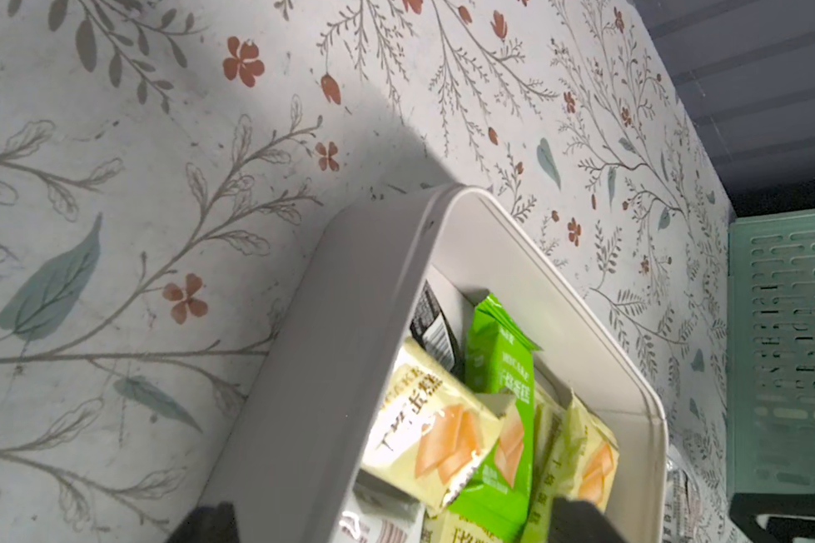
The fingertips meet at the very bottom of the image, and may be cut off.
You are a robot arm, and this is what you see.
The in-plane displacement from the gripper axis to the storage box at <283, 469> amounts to 2.7 centimeters to the left and 3.6 centimeters down.
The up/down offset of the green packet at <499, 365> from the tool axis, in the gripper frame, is 7.5 centimeters down.
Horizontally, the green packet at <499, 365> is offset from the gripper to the right.
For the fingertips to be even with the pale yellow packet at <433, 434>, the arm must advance 7.8 centimeters.
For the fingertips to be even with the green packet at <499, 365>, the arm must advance 12.5 centimeters.
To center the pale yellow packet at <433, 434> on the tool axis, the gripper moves 1.7 centimeters to the right and 6.3 centimeters down.
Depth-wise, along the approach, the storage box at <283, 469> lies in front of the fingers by 4.2 centimeters.
